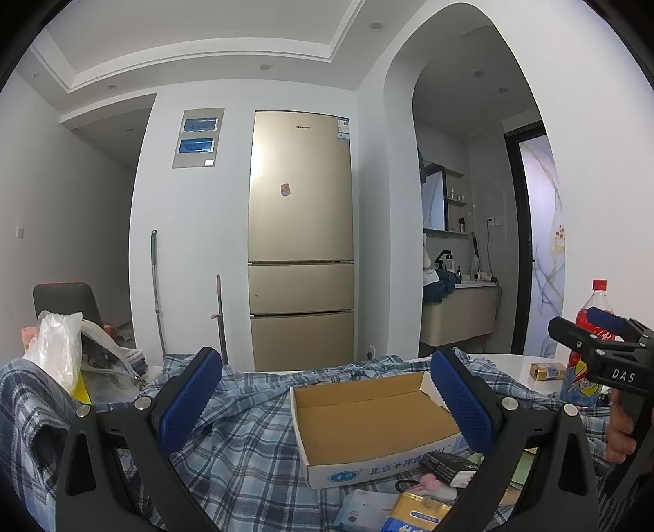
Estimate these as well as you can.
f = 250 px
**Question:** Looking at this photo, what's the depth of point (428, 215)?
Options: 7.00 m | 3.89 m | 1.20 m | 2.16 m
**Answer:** 2.16 m

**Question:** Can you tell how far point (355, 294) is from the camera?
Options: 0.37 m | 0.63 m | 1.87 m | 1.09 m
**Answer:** 1.87 m

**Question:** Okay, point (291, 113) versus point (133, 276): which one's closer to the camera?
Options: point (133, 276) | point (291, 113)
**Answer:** point (291, 113)

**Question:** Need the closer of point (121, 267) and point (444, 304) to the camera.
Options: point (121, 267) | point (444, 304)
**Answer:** point (444, 304)

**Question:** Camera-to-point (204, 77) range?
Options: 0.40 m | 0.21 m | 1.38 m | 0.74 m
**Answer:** 1.38 m

